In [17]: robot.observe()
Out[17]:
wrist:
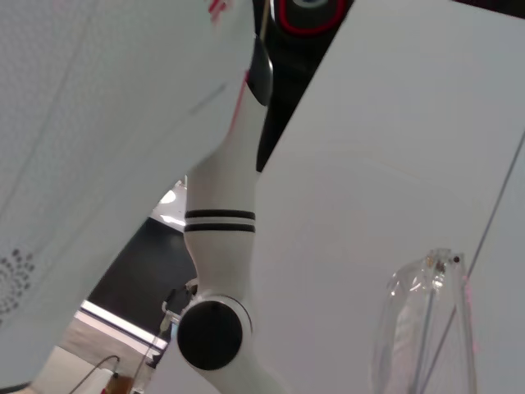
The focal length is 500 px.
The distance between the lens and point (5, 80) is 18.0 centimeters.
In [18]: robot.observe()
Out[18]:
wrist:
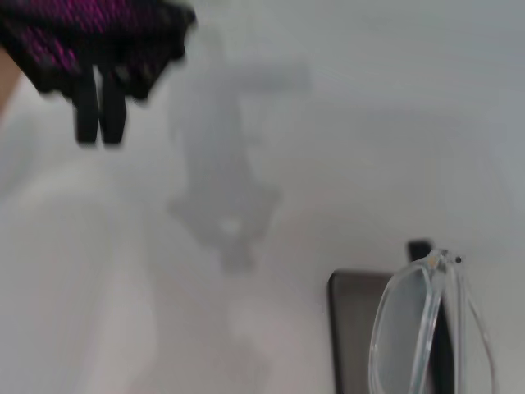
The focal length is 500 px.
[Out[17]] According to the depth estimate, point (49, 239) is 23.3 centimeters from the camera.
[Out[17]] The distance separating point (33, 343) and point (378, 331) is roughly 60.1 centimeters.
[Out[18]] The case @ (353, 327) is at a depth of 35.8 centimeters.
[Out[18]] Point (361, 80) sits 51.4 centimeters from the camera.
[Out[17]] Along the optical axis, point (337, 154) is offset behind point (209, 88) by 54.9 centimeters.
